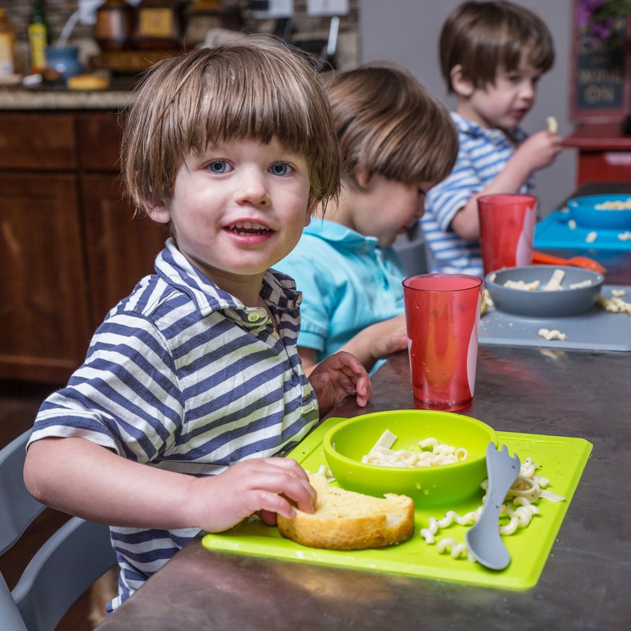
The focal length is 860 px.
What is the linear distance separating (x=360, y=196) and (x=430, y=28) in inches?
86.0

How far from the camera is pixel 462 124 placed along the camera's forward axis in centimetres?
229

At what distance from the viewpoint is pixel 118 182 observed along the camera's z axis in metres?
2.96

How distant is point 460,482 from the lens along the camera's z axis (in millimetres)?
695

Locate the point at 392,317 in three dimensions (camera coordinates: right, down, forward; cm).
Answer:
(14, 0, 151)

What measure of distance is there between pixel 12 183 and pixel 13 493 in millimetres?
2457

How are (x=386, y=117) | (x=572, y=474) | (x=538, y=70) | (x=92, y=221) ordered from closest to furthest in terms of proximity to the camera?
(x=572, y=474), (x=386, y=117), (x=538, y=70), (x=92, y=221)

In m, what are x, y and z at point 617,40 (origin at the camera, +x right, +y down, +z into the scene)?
(1.19, -1.08, 3.39)

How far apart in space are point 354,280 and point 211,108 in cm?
63

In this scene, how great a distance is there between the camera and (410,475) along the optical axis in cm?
69

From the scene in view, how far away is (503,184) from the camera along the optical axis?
6.79 ft

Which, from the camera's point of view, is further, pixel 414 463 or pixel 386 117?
pixel 386 117

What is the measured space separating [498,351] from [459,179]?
1097mm

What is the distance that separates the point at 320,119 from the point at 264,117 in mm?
94

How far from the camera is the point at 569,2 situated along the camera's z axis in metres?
3.31

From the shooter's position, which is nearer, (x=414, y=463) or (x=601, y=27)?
(x=414, y=463)

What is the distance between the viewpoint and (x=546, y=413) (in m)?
0.93

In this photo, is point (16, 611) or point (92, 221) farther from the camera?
point (92, 221)

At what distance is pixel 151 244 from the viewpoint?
3061 mm

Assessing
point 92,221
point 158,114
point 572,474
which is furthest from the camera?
point 92,221

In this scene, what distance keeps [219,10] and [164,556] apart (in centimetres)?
268

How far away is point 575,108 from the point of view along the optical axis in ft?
11.3

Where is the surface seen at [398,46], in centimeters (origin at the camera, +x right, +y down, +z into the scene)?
(33, -108, 345)
